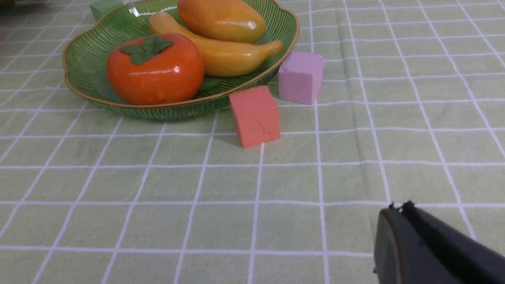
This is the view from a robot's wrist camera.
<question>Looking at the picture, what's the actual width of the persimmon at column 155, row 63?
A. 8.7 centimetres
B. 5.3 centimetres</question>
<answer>A. 8.7 centimetres</answer>
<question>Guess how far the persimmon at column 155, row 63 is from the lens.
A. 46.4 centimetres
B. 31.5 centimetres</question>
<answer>B. 31.5 centimetres</answer>
